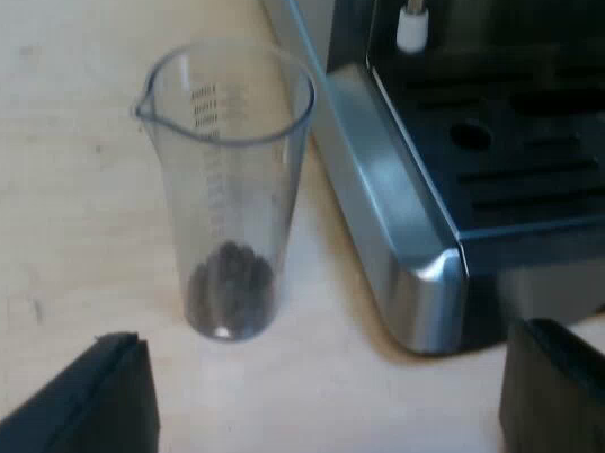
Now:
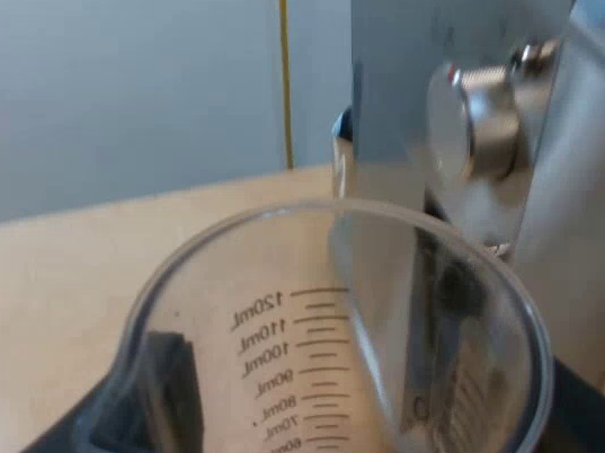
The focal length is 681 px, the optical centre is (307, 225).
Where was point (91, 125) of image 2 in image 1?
out of view
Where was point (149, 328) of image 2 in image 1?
moved
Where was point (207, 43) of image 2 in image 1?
out of view
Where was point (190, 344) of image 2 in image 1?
moved
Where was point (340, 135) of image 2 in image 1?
out of view
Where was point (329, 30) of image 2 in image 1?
out of view
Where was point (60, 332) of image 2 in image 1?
out of view
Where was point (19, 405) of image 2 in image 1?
out of view
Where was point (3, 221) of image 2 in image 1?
out of view
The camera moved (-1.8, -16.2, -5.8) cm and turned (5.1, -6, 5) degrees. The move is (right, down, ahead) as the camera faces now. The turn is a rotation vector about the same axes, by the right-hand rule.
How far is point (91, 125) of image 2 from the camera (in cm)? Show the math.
In image 1: out of view, so can't triangulate
Depth by eye ≈ 110.7 cm
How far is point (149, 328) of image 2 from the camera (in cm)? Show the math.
In image 1: it moved, so can't triangulate
Depth by eye ≈ 10.0 cm
